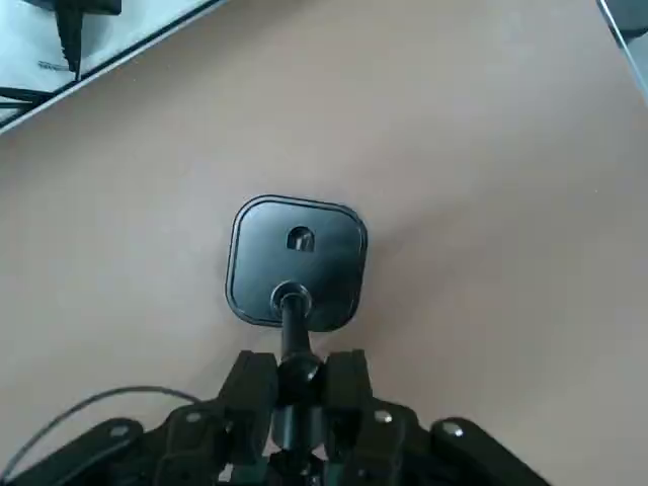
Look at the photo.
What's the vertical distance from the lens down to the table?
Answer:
It's 38.0 centimeters up.
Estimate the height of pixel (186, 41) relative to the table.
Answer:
It's 0.0 centimeters up.
